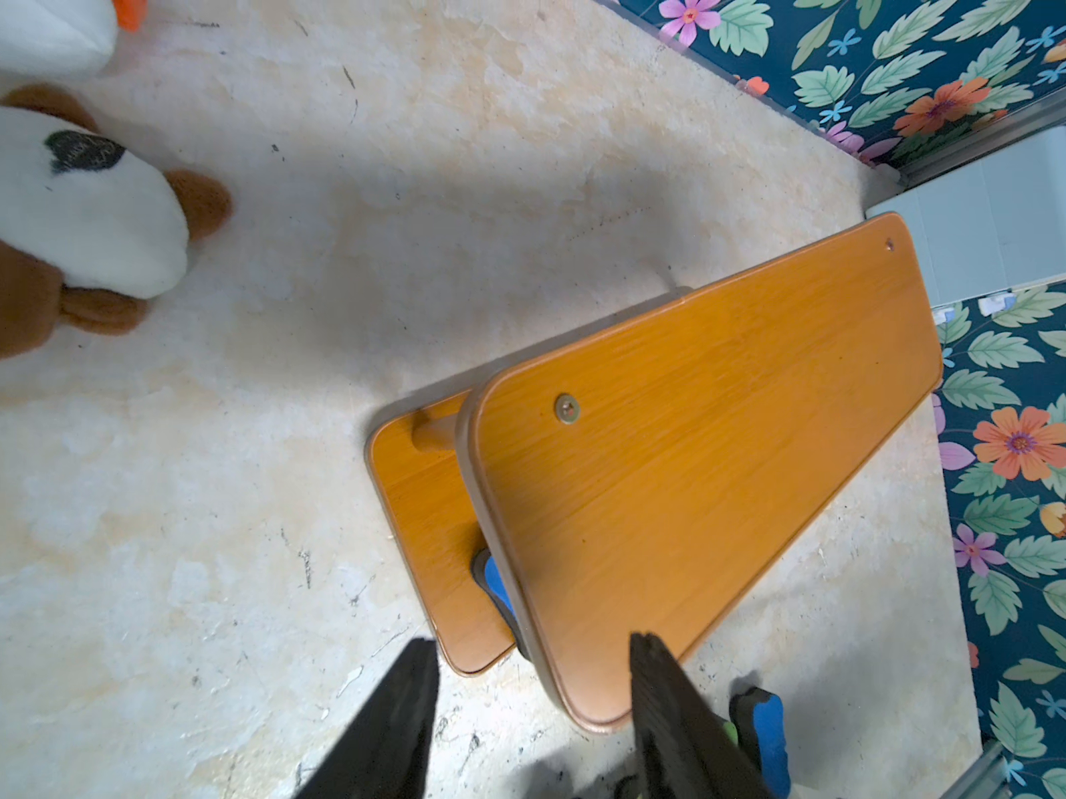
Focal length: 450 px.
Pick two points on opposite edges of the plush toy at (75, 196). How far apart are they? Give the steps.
Real size ≈ 9.4 cm
Edge pixels: (75, 100), (75, 326)
Apparent size = 326 - 100 = 226 px
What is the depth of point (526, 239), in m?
0.302
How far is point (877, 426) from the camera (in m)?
0.216
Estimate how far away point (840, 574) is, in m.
0.453
